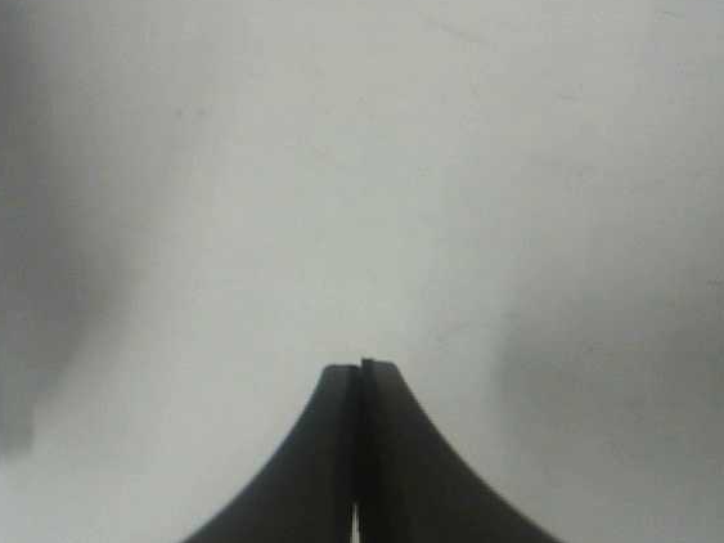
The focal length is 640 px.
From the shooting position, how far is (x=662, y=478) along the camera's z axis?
0.207m

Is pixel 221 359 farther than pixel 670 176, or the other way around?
pixel 221 359

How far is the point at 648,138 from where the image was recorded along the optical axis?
21.3 cm

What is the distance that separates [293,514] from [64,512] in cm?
21.9

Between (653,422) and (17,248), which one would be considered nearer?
(653,422)

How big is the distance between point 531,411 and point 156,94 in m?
0.186

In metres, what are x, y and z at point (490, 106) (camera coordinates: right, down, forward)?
(0.046, -0.059, 0.226)

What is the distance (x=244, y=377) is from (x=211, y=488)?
41mm

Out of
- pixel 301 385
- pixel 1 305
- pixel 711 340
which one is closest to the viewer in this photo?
pixel 711 340

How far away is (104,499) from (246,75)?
171 millimetres

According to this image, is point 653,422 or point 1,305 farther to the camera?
point 1,305

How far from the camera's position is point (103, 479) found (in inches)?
9.81

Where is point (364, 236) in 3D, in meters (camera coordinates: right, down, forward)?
(0.001, -0.013, 0.233)

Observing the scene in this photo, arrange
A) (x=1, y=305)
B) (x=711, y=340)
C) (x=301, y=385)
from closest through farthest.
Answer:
1. (x=711, y=340)
2. (x=301, y=385)
3. (x=1, y=305)

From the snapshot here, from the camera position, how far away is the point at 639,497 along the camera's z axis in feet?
0.681

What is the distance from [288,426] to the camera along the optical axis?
233 mm

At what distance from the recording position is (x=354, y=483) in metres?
0.098

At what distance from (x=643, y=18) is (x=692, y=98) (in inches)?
1.26

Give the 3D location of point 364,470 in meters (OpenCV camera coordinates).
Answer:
(0.000, 0.031, 0.103)

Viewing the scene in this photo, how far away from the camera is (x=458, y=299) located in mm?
223

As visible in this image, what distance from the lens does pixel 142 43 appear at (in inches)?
10.20

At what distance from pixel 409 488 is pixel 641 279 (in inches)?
6.29

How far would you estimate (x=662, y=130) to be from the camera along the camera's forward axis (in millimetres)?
213
